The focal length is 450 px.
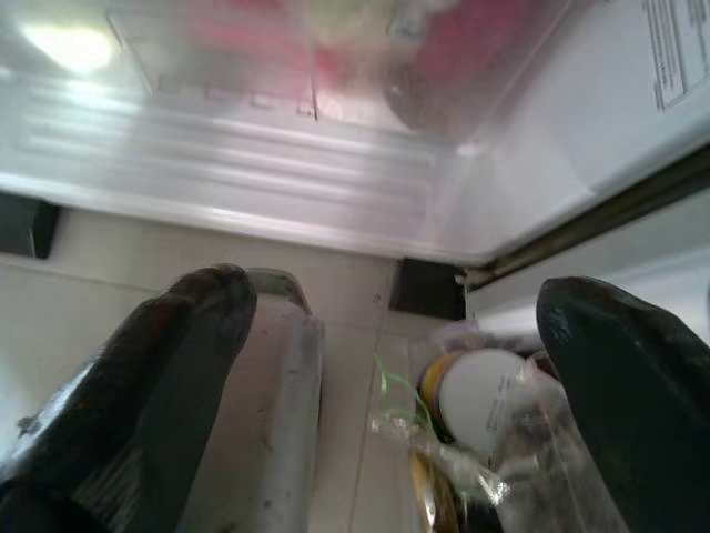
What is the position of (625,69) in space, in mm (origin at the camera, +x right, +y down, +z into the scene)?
(151, -108, 247)

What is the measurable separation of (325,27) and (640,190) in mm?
266

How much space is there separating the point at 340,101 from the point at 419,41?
0.128 metres

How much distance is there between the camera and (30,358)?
54.7 cm

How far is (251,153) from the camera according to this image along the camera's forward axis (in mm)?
470

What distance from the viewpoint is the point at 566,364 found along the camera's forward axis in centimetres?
9.4

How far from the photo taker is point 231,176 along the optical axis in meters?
0.472

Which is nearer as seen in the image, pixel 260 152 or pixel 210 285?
pixel 210 285

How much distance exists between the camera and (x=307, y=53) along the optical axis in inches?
15.97

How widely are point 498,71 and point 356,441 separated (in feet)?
1.425

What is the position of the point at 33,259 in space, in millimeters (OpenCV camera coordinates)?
(-400, -5, 556)

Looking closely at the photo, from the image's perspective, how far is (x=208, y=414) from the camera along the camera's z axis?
81mm

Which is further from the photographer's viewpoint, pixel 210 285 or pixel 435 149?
pixel 435 149

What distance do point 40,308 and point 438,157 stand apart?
513 millimetres

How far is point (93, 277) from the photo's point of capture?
0.555 meters

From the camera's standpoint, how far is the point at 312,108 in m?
0.468

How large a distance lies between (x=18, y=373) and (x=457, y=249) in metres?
0.545

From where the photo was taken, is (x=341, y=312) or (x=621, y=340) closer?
(x=621, y=340)

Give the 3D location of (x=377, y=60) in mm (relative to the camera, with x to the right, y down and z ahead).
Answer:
(21, -177, 392)

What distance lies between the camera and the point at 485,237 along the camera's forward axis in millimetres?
465

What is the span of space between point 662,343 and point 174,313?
0.076 m
